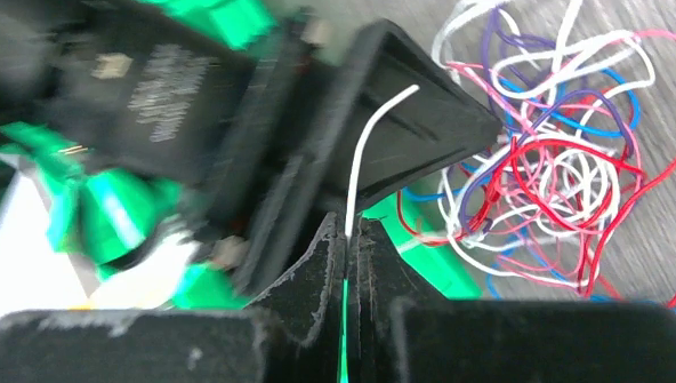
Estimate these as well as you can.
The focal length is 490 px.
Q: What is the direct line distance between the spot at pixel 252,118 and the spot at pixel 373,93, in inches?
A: 1.7 in.
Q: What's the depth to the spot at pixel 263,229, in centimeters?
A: 15.3 cm.
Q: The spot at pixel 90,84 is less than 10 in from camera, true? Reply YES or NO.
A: YES.
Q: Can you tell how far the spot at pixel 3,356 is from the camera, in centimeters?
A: 3.4 cm.
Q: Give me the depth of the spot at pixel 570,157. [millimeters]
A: 233 mm.
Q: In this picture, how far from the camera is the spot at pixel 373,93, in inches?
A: 6.8 in.
